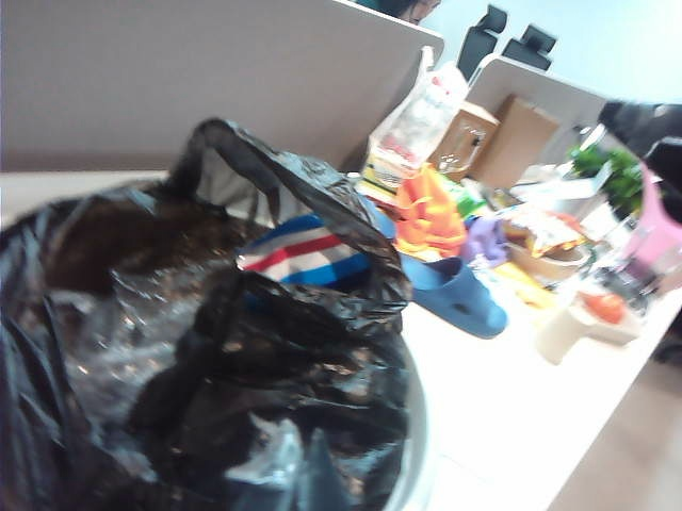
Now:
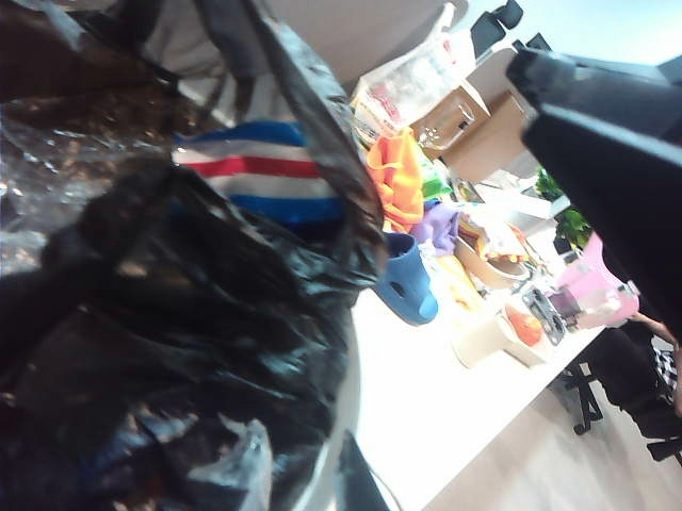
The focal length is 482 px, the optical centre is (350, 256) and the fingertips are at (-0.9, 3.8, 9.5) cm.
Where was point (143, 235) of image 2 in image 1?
[233, 322]
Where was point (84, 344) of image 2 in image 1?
[214, 403]
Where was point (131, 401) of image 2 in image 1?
[253, 432]
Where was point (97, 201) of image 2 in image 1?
[202, 308]
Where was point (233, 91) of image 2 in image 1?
[266, 200]
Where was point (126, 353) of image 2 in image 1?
[242, 402]
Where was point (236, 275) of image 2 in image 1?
[299, 330]
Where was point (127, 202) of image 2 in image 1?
[220, 303]
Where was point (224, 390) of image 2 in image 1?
[314, 411]
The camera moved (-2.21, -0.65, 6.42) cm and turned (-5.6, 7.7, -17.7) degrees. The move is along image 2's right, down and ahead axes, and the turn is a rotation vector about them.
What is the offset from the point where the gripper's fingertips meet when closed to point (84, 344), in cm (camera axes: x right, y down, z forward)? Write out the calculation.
Same point in image 1: (214, 403)
Lens distortion: small
With the camera's turn undone = (214, 403) rotated by (5.6, -7.7, 17.7) degrees = (112, 300)
Parallax in y = 300 - 344 = -44 px
Pixels from centre = 300 - 256 = 44 px
Depth = (focal length * move down - pixels from centre * move ahead) / parallax = (482 * (-0.65) - 44 * 6.42) / (-44) = (-313.3 - 282.48) / (-44) = -595.78 / (-44) = 13.5 cm
Right of the camera = (x - centre x) * depth / focal length = (84 - 350) * 13.5 / 482 = -7.5 cm
Down from the camera = (y - centre y) * depth / focal length = (344 - 256) * 13.5 / 482 = 2.5 cm
Offset = (right, down, depth) - fingertips = (-7.5, 2.5, 13.5) - (-0.9, 3.8, 9.5) = (-6.6, -1.3, 4.0) cm
If I closed now, would that point be between the fingertips? no
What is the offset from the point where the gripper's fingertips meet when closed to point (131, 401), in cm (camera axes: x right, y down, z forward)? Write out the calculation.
Same point in image 1: (253, 432)
Lens distortion: small
With the camera's turn undone = (253, 432) rotated by (5.6, -7.7, 17.7) degrees = (145, 339)
Parallax in y = 339 - 401 = -62 px
Pixels from centre = 339 - 256 = 83 px
Depth = (focal length * move down - pixels from centre * move ahead) / parallax = (482 * (-0.65) - 83 * 6.42) / (-62) = (-313.3 - 532.86) / (-62) = -846.16 / (-62) = 13.6 cm
Right of the camera = (x - centre x) * depth / focal length = (131 - 350) * 13.6 / 482 = -6.2 cm
Down from the camera = (y - centre y) * depth / focal length = (401 - 256) * 13.6 / 482 = 4.1 cm
Offset = (right, down, depth) - fingertips = (-6.2, 4.1, 13.6) - (-0.9, 3.8, 9.5) = (-5.3, 0.3, 4.1) cm
If I closed now, would that point be between the fingertips? no
